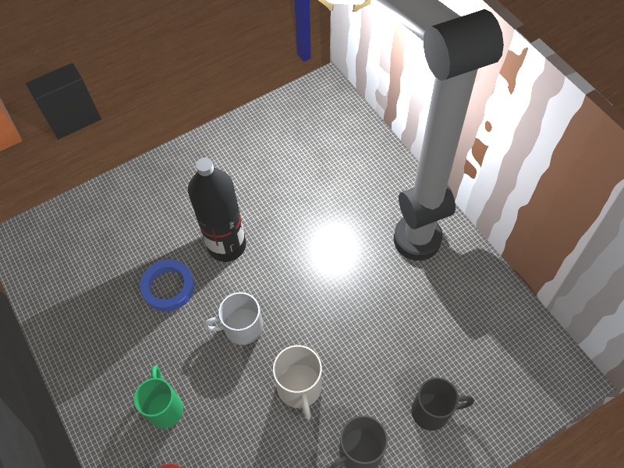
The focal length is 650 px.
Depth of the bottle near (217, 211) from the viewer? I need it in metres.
1.25

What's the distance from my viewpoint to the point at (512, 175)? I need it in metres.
1.24

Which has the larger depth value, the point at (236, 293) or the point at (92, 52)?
point at (92, 52)

